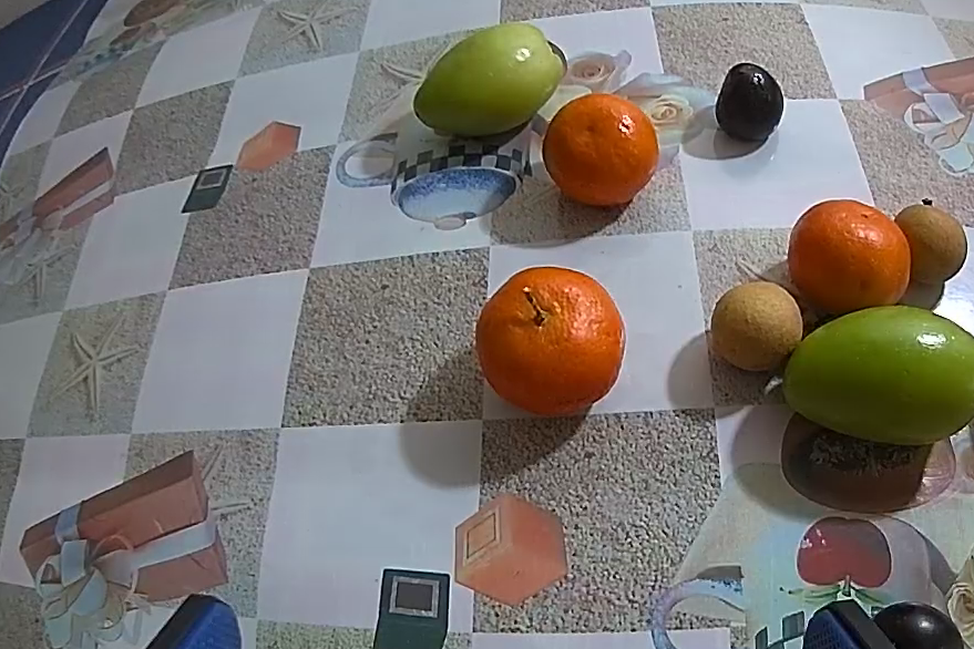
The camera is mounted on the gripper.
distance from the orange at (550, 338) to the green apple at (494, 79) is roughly 10.8 cm
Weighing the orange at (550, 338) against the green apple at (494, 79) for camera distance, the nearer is the orange.
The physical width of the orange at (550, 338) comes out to 3.9 cm.
